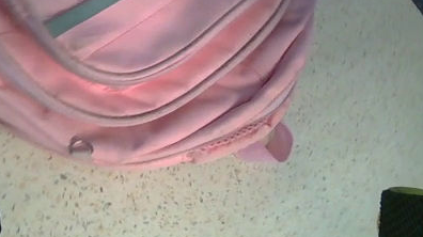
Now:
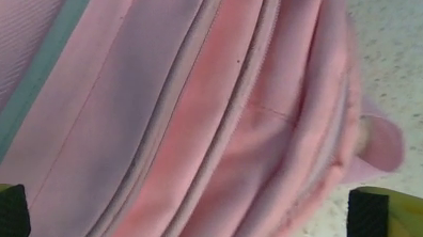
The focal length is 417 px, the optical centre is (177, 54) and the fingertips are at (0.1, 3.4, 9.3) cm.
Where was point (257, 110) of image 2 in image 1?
[245, 68]
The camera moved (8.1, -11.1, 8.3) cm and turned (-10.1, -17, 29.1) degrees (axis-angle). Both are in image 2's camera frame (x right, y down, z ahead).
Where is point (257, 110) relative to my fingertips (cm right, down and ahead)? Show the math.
In image 1: (245, 68)
Lens distortion: small
Corrected for the turn = (245, 68) rotated by (10.1, 17, -29.1) degrees = (358, -78)
Shift in y = -78 − 110 = -188 px
Pixels from centre = -78 − 54 = -132 px
Depth = (focal length × move down − pixels from centre × move ahead) / shift = (417 × (-11.1) − (-132) × 8.3) / (-188) = (-4628.7 − (-1095.6)) / (-188) = -3533.1 / (-188) = 18.8 cm
Right of the camera = (x − centre x) × depth / focal length = (257 − 177) × 18.8 / 417 = 3.6 cm
Down from the camera = (y − centre y) × depth / focal length = (110 − 54) × 18.8 / 417 = 2.5 cm
From the fingertips = (right, down, depth) − fingertips = (3.6, 2.5, 18.8) − (0.1, 3.4, 9.3) = (3.5, -0.9, 9.5) cm
Between the fingers? no
